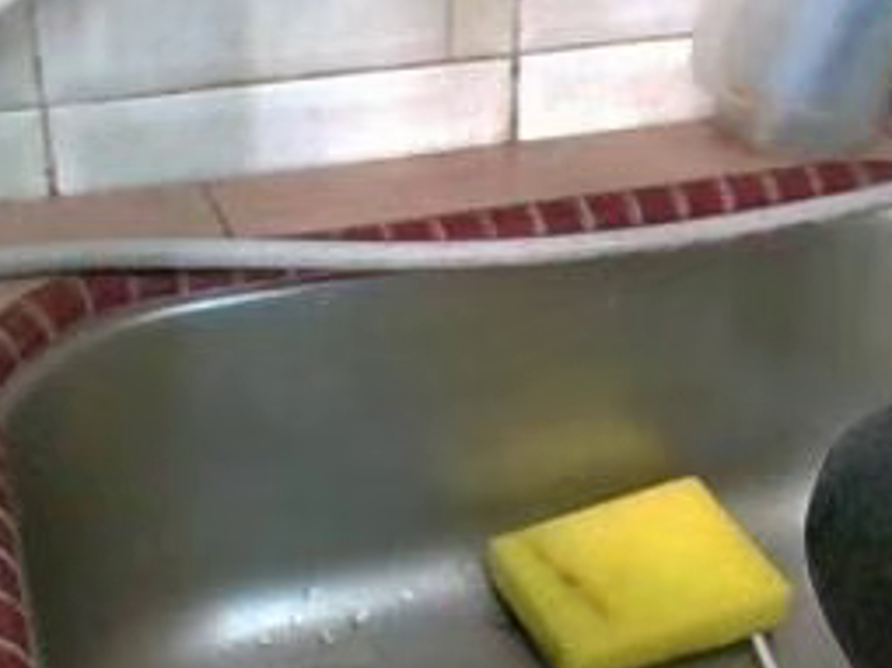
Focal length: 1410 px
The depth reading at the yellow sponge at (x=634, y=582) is 53.0 cm.
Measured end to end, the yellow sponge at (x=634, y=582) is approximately 9.6 cm.
